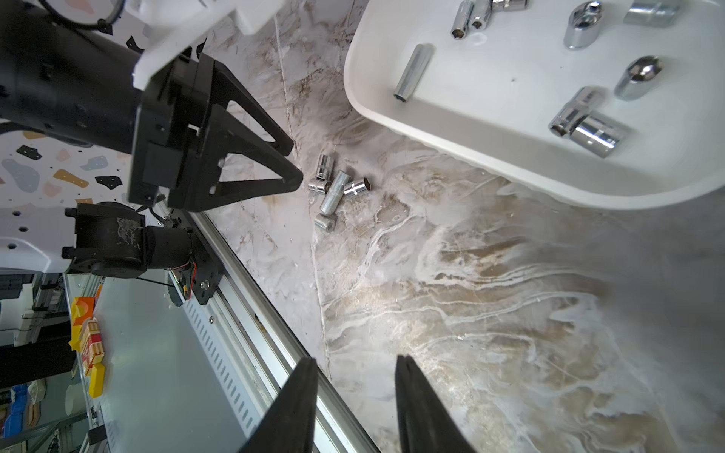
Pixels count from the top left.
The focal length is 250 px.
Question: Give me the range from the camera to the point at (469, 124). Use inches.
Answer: The camera is 9.0 inches from the point at (469, 124).

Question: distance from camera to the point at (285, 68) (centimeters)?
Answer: Somewhere near 37.4 centimeters.

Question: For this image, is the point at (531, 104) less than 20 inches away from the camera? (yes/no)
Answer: yes

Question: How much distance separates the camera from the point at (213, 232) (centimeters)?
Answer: Somewhere near 42.6 centimeters.

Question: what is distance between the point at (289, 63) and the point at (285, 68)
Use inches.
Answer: Somewhere around 0.3 inches.

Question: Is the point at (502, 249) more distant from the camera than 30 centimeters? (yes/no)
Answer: no

